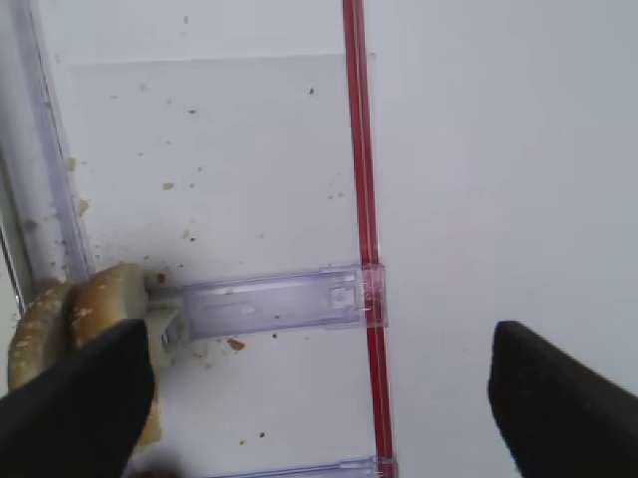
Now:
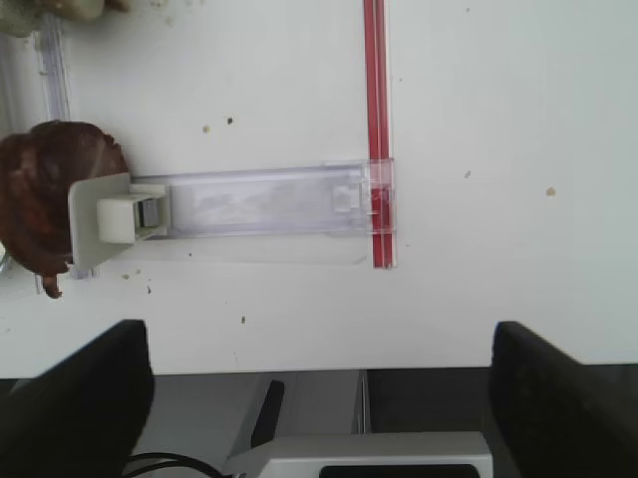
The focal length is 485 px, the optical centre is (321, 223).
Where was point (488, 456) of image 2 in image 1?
out of view
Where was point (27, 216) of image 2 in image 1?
out of view
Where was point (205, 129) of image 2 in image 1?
[244, 442]
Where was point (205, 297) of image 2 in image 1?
out of view
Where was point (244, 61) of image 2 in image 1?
[274, 393]
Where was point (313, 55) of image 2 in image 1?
[331, 386]
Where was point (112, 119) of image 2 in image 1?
[164, 439]
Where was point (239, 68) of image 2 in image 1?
[270, 398]
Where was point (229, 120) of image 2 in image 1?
[263, 434]
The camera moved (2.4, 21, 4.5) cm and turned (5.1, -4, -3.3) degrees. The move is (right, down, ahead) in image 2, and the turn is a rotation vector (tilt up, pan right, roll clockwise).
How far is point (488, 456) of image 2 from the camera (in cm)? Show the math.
Match in image 1: out of view, so can't triangulate
Depth ≈ 24.6 cm
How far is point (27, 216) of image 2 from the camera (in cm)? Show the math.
Match in image 1: out of view, so can't triangulate
Depth ≈ 20.1 cm
